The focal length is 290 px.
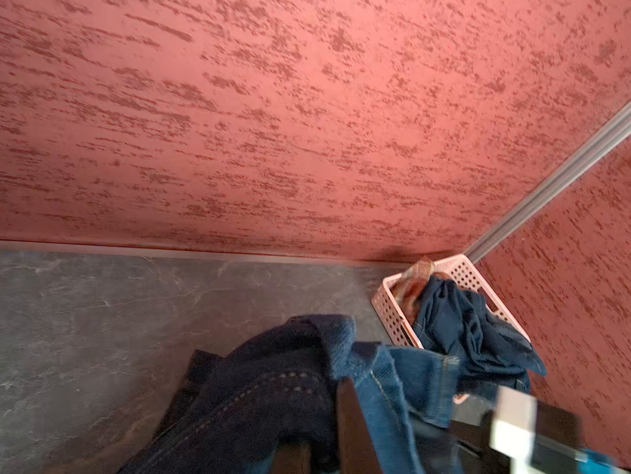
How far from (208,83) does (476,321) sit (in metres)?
0.66

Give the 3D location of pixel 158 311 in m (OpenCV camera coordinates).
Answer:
(-0.274, 0.122, 0.512)

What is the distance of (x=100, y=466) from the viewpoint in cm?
37.7

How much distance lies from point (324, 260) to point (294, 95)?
0.40 meters

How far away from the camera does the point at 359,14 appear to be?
34.6cm

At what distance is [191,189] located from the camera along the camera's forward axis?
0.50m

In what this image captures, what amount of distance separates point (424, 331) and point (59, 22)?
70.8cm

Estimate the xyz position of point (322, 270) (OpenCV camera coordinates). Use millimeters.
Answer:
(18, 76, 703)

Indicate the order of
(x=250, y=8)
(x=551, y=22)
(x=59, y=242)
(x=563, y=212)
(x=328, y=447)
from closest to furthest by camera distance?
(x=328, y=447)
(x=250, y=8)
(x=551, y=22)
(x=59, y=242)
(x=563, y=212)

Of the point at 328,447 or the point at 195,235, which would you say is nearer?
the point at 328,447

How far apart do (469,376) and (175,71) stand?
705 mm

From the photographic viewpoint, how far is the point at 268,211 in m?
0.58

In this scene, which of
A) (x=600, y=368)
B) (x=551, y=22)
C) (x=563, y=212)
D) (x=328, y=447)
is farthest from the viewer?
(x=563, y=212)

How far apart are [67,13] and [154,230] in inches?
13.13

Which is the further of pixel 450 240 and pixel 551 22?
pixel 450 240

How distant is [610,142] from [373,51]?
0.60m

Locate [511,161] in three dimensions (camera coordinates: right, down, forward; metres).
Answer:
(0.428, -0.155, 0.612)

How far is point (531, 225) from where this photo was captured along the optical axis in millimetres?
745

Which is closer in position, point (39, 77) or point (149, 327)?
point (39, 77)

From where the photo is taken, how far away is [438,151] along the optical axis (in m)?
0.54

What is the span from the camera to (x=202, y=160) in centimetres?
46.2

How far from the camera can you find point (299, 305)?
2.040ft

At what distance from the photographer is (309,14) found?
33.7 cm
